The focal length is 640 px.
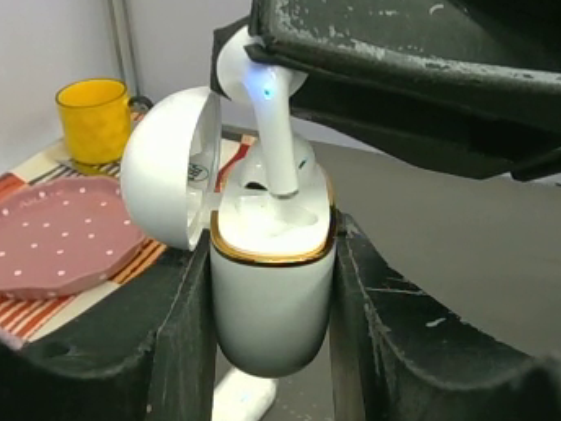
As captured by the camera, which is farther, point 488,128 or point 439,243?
point 439,243

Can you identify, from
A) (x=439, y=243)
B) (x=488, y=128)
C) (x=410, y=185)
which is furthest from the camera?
(x=410, y=185)

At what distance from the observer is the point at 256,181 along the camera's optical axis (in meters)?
0.119

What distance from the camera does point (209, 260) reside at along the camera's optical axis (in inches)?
4.60

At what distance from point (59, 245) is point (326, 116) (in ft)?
1.897

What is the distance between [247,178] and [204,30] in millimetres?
829

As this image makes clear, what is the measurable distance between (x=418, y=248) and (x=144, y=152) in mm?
562

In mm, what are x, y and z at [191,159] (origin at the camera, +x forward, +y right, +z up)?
(115, -16, 9)

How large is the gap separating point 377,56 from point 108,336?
6.2cm

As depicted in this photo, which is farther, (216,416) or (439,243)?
(439,243)

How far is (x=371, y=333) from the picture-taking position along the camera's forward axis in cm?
8.5

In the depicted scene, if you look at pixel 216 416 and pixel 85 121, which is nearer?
pixel 216 416

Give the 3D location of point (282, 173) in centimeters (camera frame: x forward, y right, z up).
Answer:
(11.4, 0.0, 0.7)

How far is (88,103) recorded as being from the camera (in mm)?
807

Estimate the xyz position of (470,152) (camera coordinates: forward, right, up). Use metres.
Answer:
(0.145, 0.043, 0.013)

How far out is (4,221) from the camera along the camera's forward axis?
0.691 m

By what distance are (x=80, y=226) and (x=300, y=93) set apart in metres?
0.603

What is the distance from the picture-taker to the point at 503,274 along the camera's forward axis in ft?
1.994

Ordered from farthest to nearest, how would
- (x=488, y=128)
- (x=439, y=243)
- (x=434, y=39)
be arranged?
(x=439, y=243)
(x=488, y=128)
(x=434, y=39)

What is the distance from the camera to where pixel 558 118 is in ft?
0.404

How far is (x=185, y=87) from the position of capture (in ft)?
3.197

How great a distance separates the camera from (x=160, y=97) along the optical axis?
3.311ft

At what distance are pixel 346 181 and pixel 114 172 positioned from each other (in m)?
0.286
